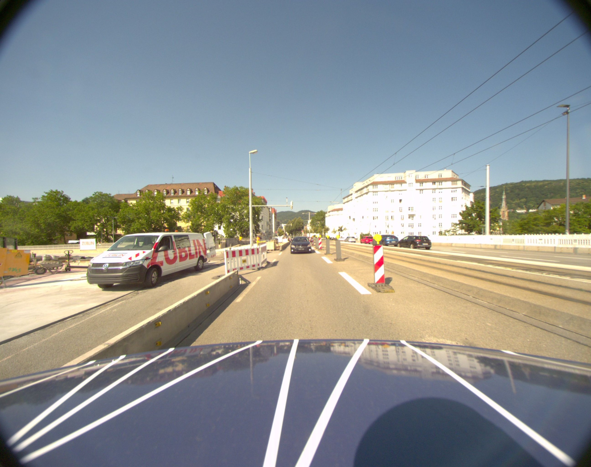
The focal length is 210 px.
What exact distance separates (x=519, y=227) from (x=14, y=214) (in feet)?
454

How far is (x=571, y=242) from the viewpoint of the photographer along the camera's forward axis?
15.0 metres

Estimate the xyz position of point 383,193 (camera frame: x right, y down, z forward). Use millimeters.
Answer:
(30440, -14925, 72505)

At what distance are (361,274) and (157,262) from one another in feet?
25.4

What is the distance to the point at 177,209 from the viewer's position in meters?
64.5

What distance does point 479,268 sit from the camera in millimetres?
8210

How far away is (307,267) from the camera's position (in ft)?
34.2

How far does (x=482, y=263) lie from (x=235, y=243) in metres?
33.5

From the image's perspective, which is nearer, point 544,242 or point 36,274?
point 36,274

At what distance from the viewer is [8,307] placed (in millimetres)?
5835

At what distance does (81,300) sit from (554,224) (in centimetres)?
7674

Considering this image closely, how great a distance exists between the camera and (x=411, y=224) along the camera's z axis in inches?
2802

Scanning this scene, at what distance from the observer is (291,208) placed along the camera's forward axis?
25.6 m

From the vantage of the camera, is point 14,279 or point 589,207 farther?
point 589,207

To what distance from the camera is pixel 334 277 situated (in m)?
7.87

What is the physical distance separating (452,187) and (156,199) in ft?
306

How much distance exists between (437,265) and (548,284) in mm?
3778

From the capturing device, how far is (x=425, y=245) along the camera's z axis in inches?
777

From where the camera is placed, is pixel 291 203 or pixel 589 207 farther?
pixel 589 207

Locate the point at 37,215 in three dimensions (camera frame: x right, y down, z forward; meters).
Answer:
(-74.22, -5.74, 59.50)

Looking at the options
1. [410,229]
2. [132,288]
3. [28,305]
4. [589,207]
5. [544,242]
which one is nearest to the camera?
[28,305]

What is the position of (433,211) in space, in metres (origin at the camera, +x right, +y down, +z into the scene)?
(45.96, -8.05, 69.54)

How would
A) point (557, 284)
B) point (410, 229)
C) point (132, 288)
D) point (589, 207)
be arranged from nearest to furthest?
1. point (557, 284)
2. point (132, 288)
3. point (589, 207)
4. point (410, 229)
